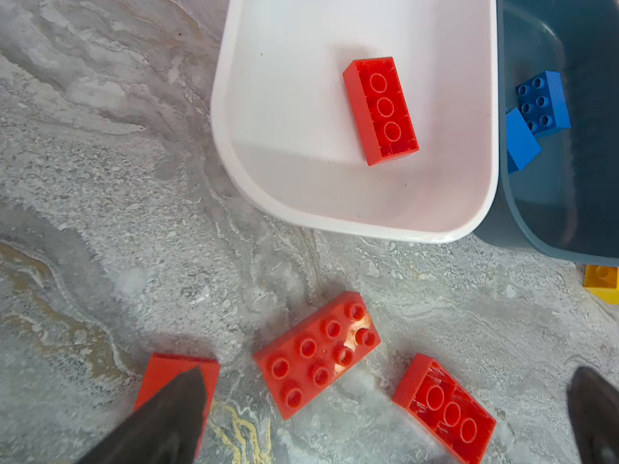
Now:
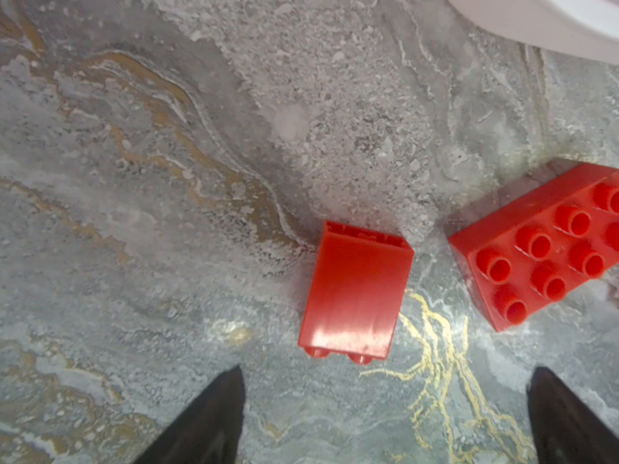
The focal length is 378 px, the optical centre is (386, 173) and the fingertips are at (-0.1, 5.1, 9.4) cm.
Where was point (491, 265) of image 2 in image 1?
[274, 365]
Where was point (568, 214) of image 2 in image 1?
[326, 323]
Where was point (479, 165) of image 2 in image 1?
[274, 299]
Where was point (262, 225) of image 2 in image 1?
[98, 362]
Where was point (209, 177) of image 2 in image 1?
[56, 328]
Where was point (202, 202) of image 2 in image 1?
[46, 349]
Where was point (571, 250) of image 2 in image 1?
[333, 349]
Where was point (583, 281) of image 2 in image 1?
[342, 371]
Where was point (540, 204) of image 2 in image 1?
[311, 320]
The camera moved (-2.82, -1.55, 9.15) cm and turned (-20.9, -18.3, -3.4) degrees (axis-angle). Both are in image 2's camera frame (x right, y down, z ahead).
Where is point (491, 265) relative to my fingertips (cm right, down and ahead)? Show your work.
Match in image 1: (274, 365)
Lens distortion: small
With the camera's turn undone = (274, 365) rotated by (20.9, 18.3, 3.4) degrees = (398, 205)
Parallax in x = 398 - 491 = -93 px
Pixels from centre = 398 - 386 = 12 px
Depth = (focal length · move right - pixels from centre · move ahead) / parallax = (378 · (-2.82) - 12 · 9.15) / (-93) = (-1065.96 - 109.8) / (-93) = -1175.76 / (-93) = 12.6 cm
Right of the camera ≈ 3.5 cm
Down from the camera ≈ 2.9 cm
Offset = (right, down, depth) - fingertips = (3.5, 2.9, 12.6) - (-0.1, 5.1, 9.4) = (3.6, -2.2, 3.2) cm
Would the fingertips close on that exact spot? no
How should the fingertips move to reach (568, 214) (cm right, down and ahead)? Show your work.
Match in image 1: (326, 323)
Lens distortion: small
With the camera's turn undone = (326, 323) rotated by (20.9, 18.3, 3.4) degrees = (445, 177)
Parallax in x = 445 - 568 = -123 px
Pixels from centre = 445 - 386 = 59 px
Depth = (focal length · move right - pixels from centre · move ahead) / parallax = (378 · (-2.82) - 59 · 9.15) / (-123) = (-1065.96 - 539.85) / (-123) = -1605.81 / (-123) = 13.1 cm
Right of the camera = (x - centre x) · depth / focal length = (568 - 386) · 13.1 / 378 = 6.3 cm
Down from the camera = (y - centre y) · depth / focal length = (214 - 173) · 13.1 / 378 = 1.4 cm
Offset = (right, down, depth) - fingertips = (6.3, 1.4, 13.1) - (-0.1, 5.1, 9.4) = (6.4, -3.7, 3.7) cm
Would the fingertips close on that exact spot? no
